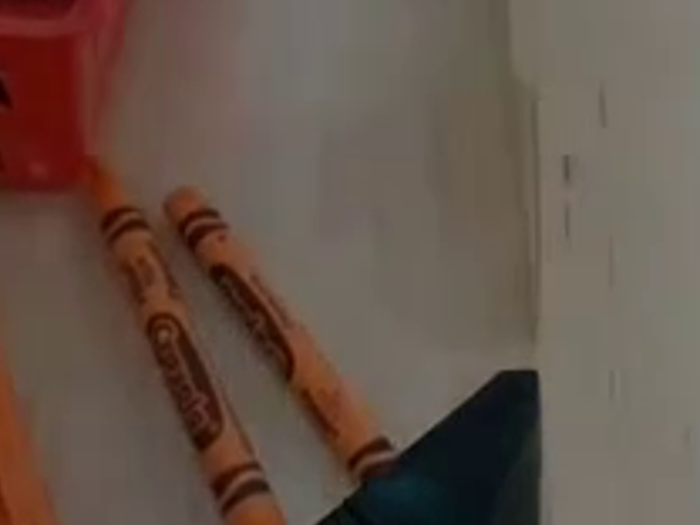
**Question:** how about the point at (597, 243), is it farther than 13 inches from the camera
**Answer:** no

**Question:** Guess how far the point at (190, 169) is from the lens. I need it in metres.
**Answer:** 0.243 metres

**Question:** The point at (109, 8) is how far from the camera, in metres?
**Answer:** 0.211 metres

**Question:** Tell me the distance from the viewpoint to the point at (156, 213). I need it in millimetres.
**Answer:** 236 millimetres

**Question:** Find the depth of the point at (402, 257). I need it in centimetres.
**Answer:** 23.1 centimetres

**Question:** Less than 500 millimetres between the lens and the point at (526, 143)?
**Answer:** yes

